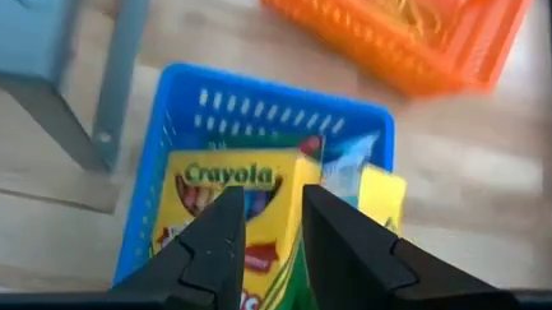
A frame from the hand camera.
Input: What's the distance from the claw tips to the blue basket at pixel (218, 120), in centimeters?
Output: About 11.4 centimeters.
